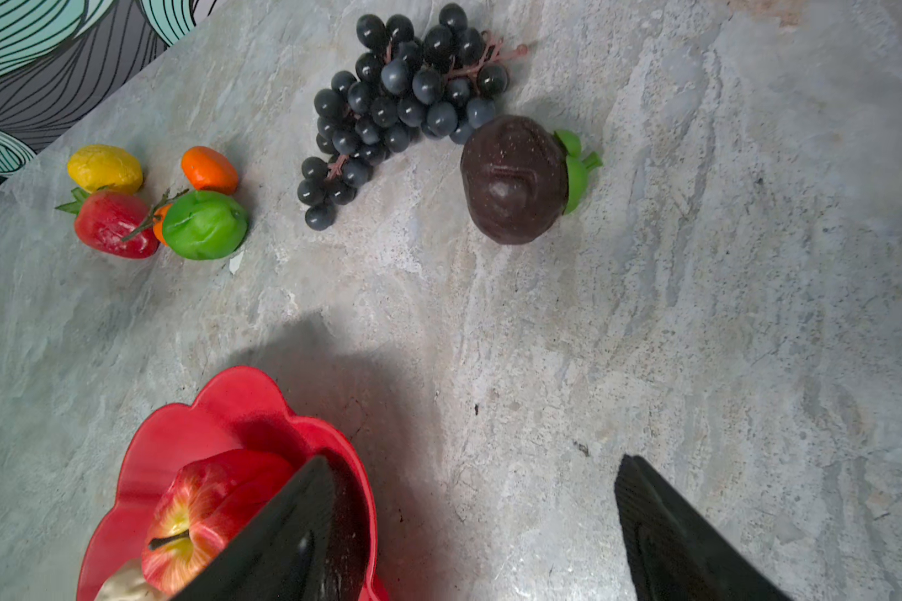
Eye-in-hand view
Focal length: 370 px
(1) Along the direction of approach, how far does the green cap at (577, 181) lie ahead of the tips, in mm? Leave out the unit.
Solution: 115
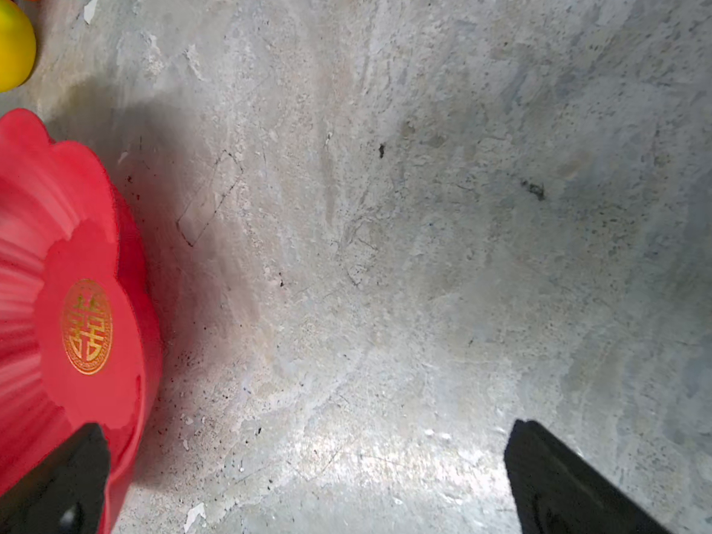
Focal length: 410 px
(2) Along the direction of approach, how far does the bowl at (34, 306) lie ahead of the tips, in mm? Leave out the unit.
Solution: 160
